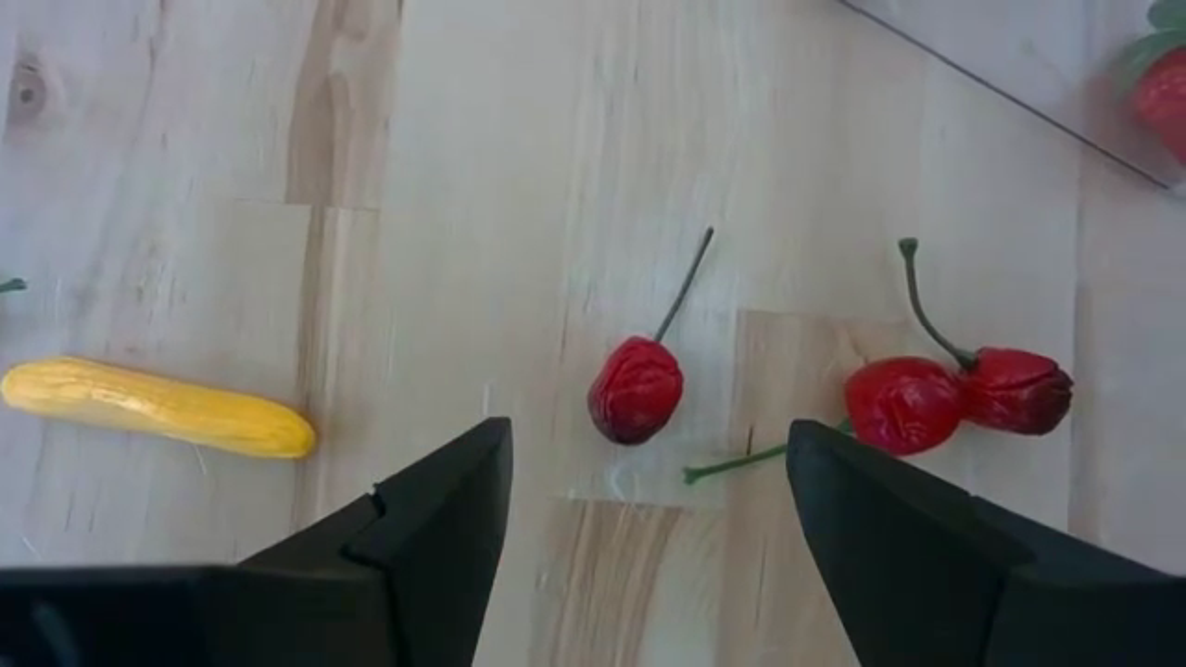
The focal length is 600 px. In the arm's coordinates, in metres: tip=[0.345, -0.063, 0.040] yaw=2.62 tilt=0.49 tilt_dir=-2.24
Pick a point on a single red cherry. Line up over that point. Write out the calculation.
Single red cherry: pixel (636, 388)
Spot straight below the gripper: (638, 440)
Offset right in the image ≈ -0.001 m
Offset up in the image ≈ 0.011 m
Image right, in the arm's axes = (cos(yaw), sin(yaw)) = (cos(2.62), sin(2.62)) = (-0.867, 0.498)
Image up, in the arm's axes = (-sin(yaw), cos(yaw)) = (-0.498, -0.867)
Move = offset right × image right + offset up × image up = -0.001 × (-0.867, 0.498) + 0.011 × (-0.498, -0.867) = (-0.005, -0.010) m
Goal = tip + move = (0.345, -0.063) + (-0.005, -0.010) = (0.340, -0.073) m
Distance to move = √((-0.005)² + (-0.010)²) = 0.011 m
Already lined up (within 0.02 m)? 0.011 < 0.02, so yes
